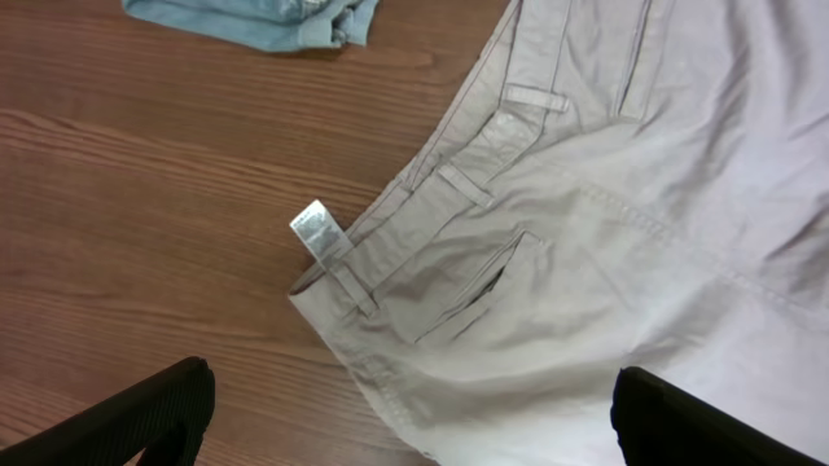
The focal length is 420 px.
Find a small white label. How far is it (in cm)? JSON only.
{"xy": [317, 231], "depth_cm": 39.0}
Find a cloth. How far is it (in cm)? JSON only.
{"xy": [591, 240], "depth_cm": 35.9}
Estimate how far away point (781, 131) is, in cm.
33.5
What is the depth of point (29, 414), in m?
0.45
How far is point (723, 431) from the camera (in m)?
0.06
